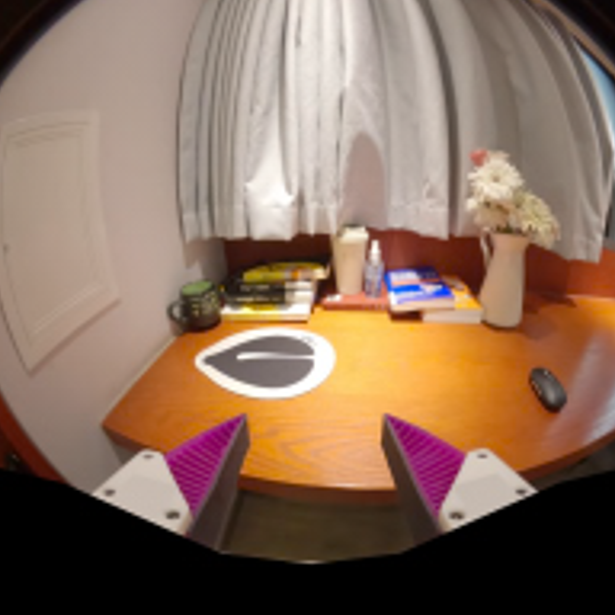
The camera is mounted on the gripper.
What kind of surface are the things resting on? They are on a glossy orange-brown wooden desk set against a wall.
Compared with the white jug at pixel (353,264), is pixel (280,155) closer to the camera? (Y/N) Y
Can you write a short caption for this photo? A two-jawed gripper faces a desk holding a mug, books, a mouse and a vase of flowers.
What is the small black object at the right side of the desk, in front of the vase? A computer mouse
Would you say the point at pixel (401,385) sits under 69 centimeters away from the camera? (Y/N) Y
What's the distance to the point at pixel (424,289) from the camera position? 61.1 centimeters
